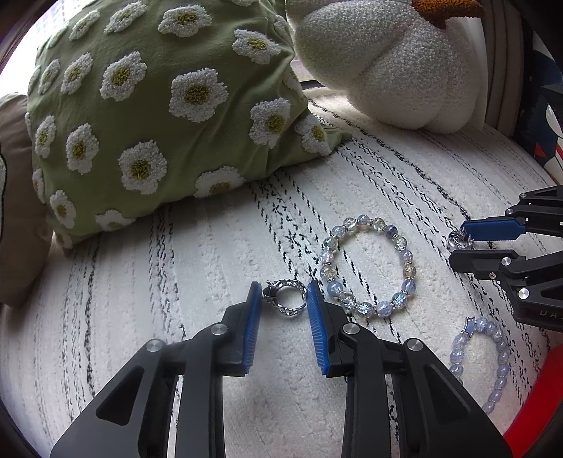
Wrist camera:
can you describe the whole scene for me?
a black gripper reaches in from the bottom around a small beaded ring on a whitish fabric-like surface with broken dark stripes. beaded loops lie to the right, near another black gripper with blue on it. at the back there's a green cushion covered in white daisies and part of a white plush toy.
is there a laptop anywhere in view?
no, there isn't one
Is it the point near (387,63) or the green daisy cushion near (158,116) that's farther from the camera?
the point near (387,63)
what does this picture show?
black gripper fingers with blue pads are around a small shiny beaded ring on a pale, dark-streaked surface, with larger beaded loops nearby and a cushion behind.
